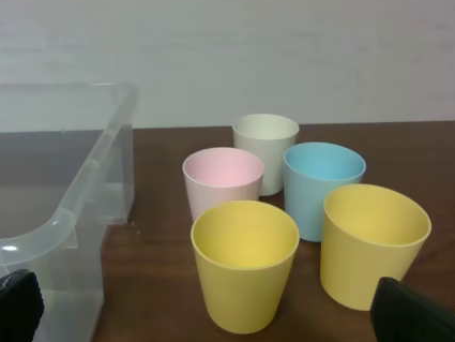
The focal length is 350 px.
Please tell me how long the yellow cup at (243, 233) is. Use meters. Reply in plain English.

A ruler laid along the yellow cup at (243, 233) would read about 0.100 metres.

